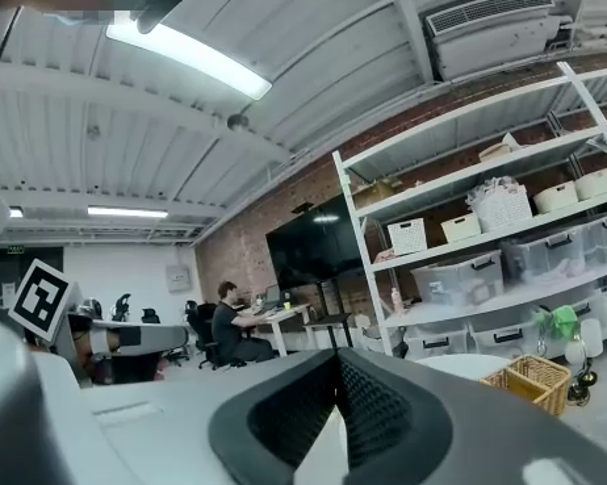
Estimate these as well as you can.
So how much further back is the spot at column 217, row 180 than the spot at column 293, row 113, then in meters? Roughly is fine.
0.9

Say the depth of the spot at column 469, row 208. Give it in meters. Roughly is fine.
1.1

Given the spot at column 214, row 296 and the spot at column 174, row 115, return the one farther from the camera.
spot at column 214, row 296

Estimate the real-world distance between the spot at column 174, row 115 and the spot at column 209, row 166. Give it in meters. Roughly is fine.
1.1

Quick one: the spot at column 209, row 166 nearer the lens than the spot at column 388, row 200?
nope

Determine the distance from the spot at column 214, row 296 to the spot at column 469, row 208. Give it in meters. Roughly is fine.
4.4

